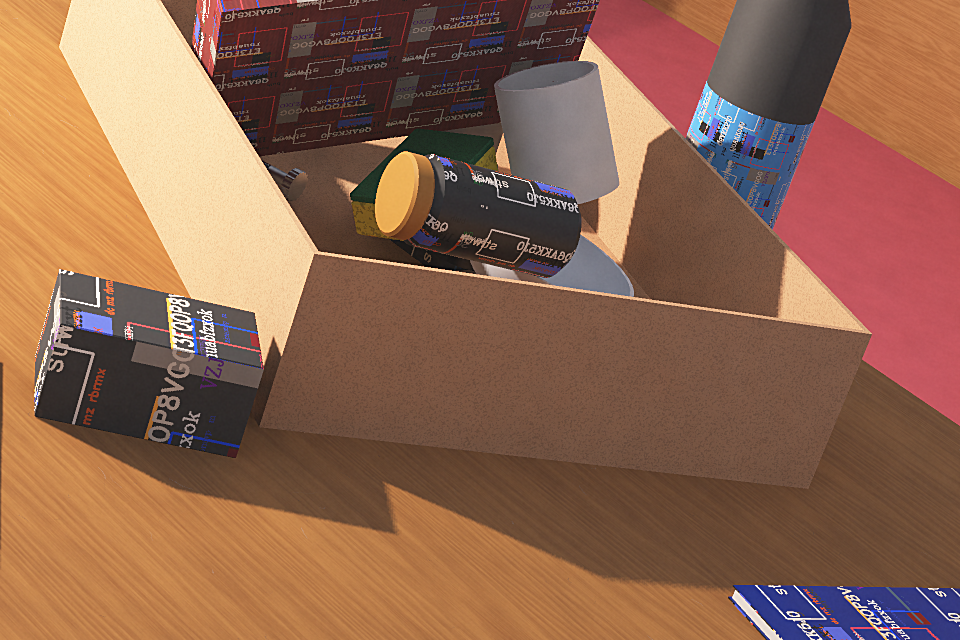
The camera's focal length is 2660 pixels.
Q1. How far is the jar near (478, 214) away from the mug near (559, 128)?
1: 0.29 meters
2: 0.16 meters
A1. 2: 0.16 meters

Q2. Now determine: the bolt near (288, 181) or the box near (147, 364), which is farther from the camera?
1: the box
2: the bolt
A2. 2: the bolt

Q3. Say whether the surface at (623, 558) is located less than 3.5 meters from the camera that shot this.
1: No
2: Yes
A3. 2: Yes

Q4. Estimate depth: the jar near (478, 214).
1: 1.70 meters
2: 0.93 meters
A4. 1: 1.70 meters

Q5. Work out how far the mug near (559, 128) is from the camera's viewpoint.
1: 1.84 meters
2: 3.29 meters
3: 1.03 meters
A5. 1: 1.84 meters

